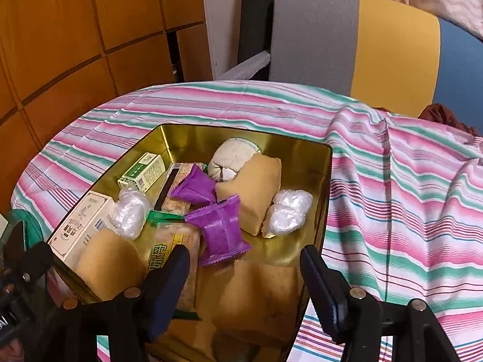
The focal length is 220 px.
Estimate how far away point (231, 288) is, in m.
0.162
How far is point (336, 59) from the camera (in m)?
0.762
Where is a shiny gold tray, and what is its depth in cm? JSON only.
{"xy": [191, 345], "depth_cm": 15.9}
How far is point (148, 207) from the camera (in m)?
0.248
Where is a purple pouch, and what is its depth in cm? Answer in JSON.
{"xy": [217, 220], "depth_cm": 20.1}
